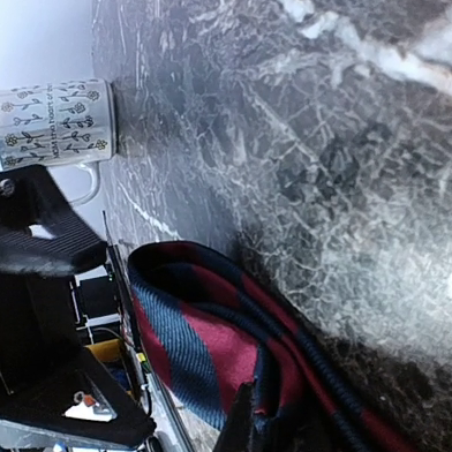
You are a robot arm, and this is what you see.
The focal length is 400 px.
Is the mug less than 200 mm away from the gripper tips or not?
No.
